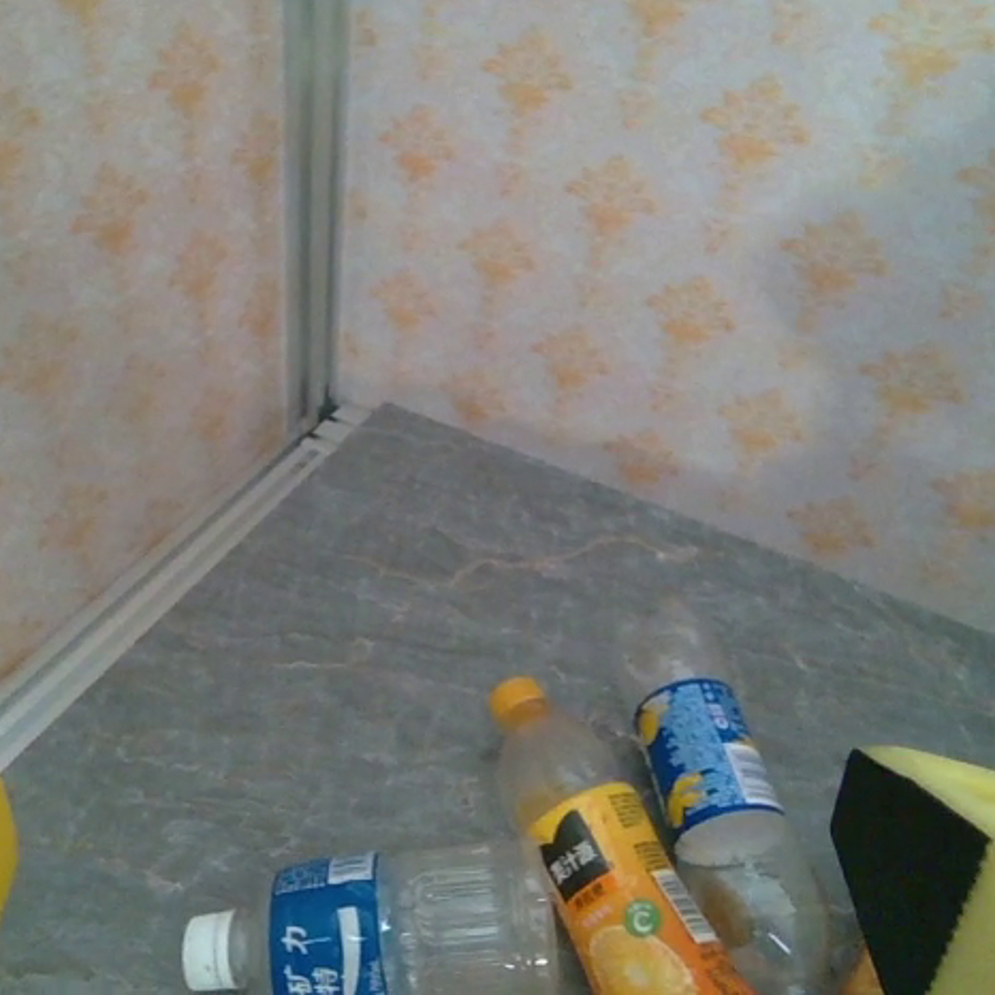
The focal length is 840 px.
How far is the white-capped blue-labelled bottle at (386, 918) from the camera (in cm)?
37.5
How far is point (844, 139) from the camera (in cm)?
46.9
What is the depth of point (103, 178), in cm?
46.5
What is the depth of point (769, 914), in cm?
37.5
